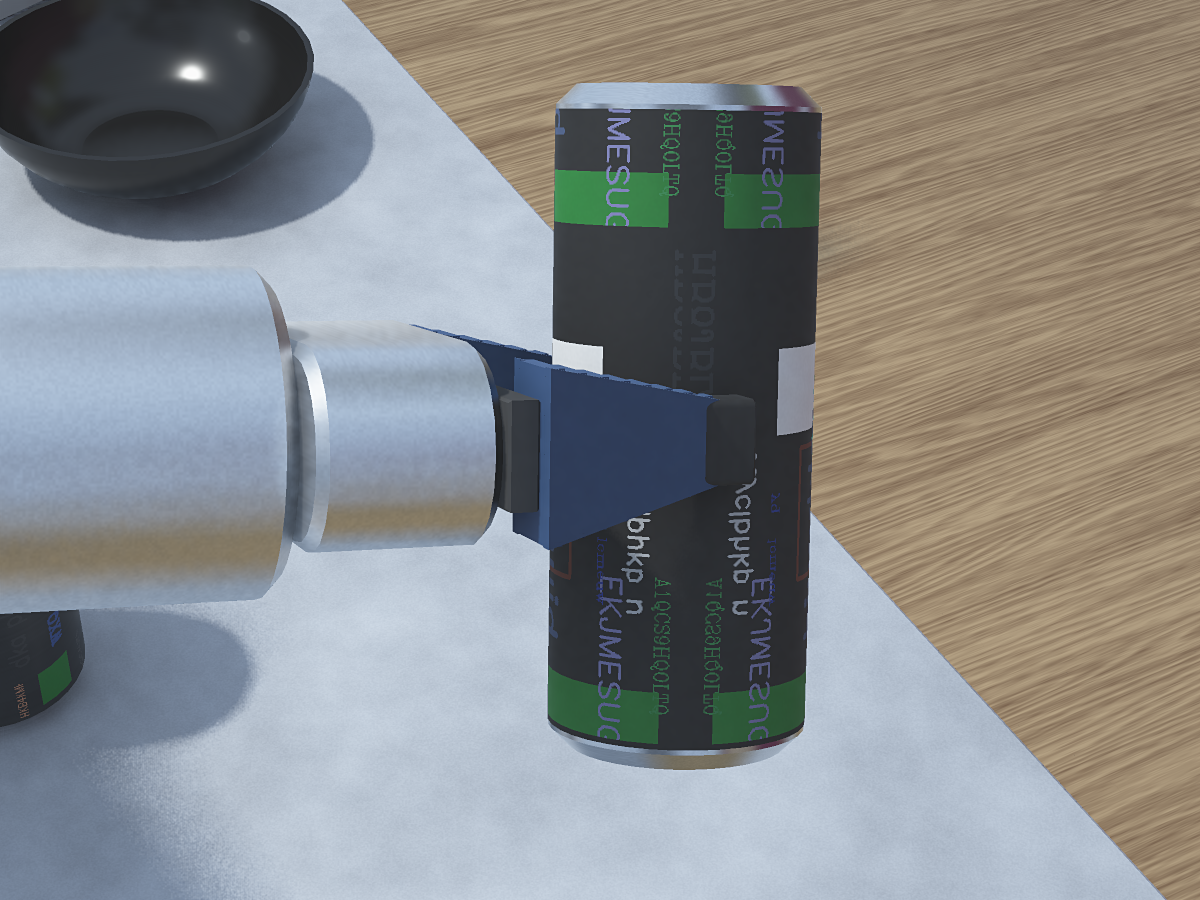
**Question:** What is the distance between the camera and point (563, 432)? Use inches.
**Answer:** roughly 16.3 inches

**Question:** The can @ (695, 314) is how far from the camera? Use inches.
**Answer:** roughly 17.5 inches

**Question:** Between the bowl @ (148, 91) and point (1047, 588), what's closest to the camera?
**Answer:** the bowl @ (148, 91)

**Question:** Pick the nearer of point (544, 308) and point (731, 80).
**Answer:** point (544, 308)

**Question:** Is point (717, 261) in front of point (255, 138), as seen from the camera? (yes/no)
**Answer:** yes

**Question:** How far is point (563, 432) from the can @ (695, 314)? Use inches.
**Answer:** roughly 1.8 inches

**Question:** Taking depth into account, what's the distance between point (255, 138) and the bowl @ (148, 91)? Use inches.
**Answer:** roughly 4.8 inches

**Question:** Depth of point (424, 441) from the viewer? Use inches.
**Answer:** roughly 16.1 inches

